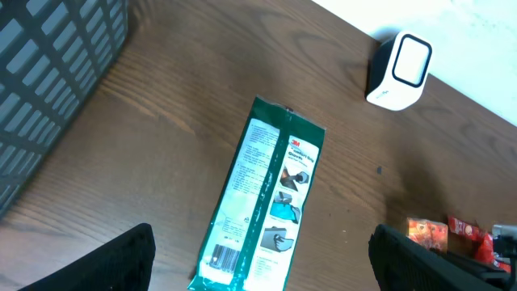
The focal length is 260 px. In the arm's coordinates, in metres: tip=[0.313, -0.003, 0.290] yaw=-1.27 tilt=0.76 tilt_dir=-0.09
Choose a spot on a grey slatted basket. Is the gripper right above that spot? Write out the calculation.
Grey slatted basket: at (63, 35)
Where the gripper would land: (186, 215)
Gap right in the picture ~ -0.121 m
Gap up in the picture ~ 0.143 m
Picture right, in the arm's axes = (cos(yaw), sin(yaw)) = (cos(-1.27), sin(-1.27)) = (0.296, -0.955)
Picture up, in the arm's axes = (-sin(yaw), cos(yaw)) = (0.955, 0.296)
Move = gap right * picture right + gap up * picture up = -0.121 * (0.296, -0.955) + 0.143 * (0.955, 0.296) = (0.101, 0.158) m
Target = tip + move = (0.313, -0.003) + (0.101, 0.158) = (0.414, 0.155) m
Distance to move = sqrt(0.101**2 + 0.158**2) = 0.188 m
Lined up (within 0.02 m)? 0.188 >= 0.02, so no
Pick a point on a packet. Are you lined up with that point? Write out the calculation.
Packet: at (246, 253)
Where the gripper would land: (186, 215)
Gap right in the picture ~ 0.086 m
Gap up in the picture ~ -0.051 m
Picture right, in the arm's axes = (cos(yaw), sin(yaw)) = (cos(-1.27), sin(-1.27)) = (0.296, -0.955)
Picture up, in the arm's axes = (-sin(yaw), cos(yaw)) = (0.955, 0.296)
Move = gap right * picture right + gap up * picture up = 0.086 * (0.296, -0.955) + (-0.051) * (0.955, 0.296) = (-0.023, -0.097) m
Target = tip + move = (0.313, -0.003) + (-0.023, -0.097) = (0.290, -0.100) m
Distance to move = sqrt((-0.023)**2 + (-0.097)**2) = 0.100 m
Lined up (within 0.02 m)? 0.100 >= 0.02, so no
